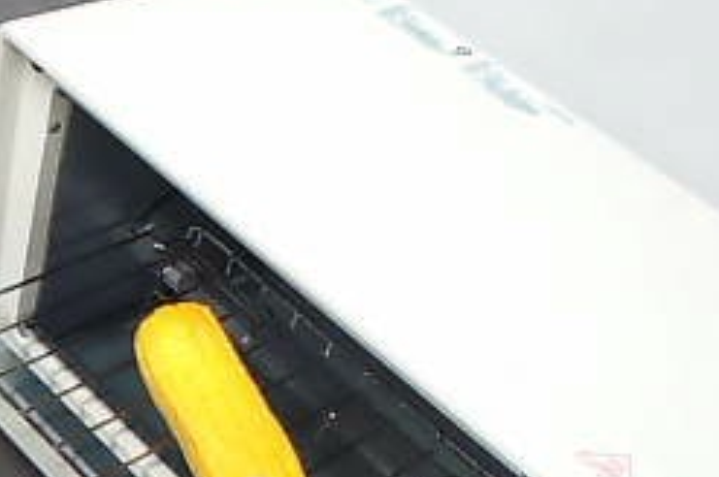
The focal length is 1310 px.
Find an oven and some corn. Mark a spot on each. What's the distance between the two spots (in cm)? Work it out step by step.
Oven: pixel (516, 222), depth ≈ 52.4 cm
Corn: pixel (228, 423), depth ≈ 52.2 cm
Gap in the image plane ≈ 14.0 cm
Depth gap = 52.4 - 52.2 = 0.2 cm
Distance = √(gap in the image plane² + depth gap²) = √(14.0² + 0.2²) = 14.0 cm
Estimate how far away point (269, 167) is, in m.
0.51
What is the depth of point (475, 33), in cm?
100.8
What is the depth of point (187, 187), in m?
0.50
